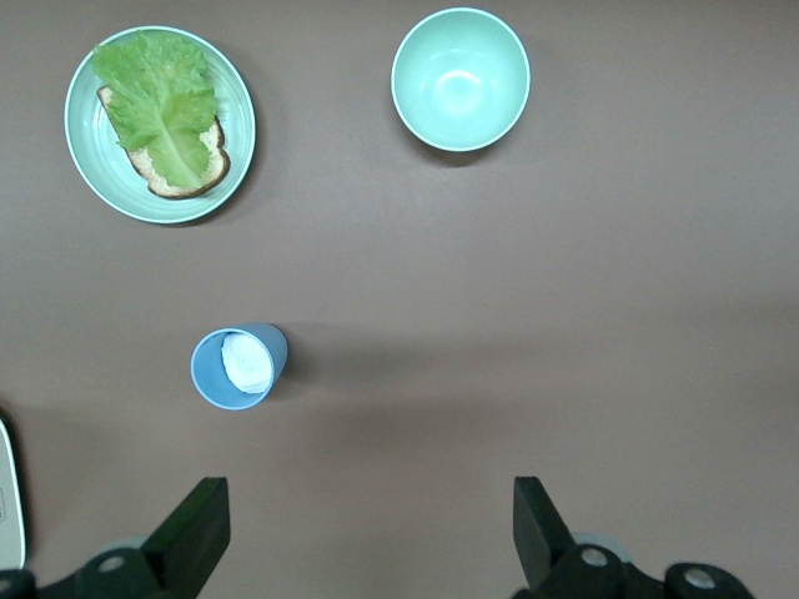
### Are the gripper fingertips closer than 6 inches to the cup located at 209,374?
no

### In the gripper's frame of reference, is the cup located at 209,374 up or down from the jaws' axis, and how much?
down by 1.5 inches

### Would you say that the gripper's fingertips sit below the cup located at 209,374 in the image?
yes

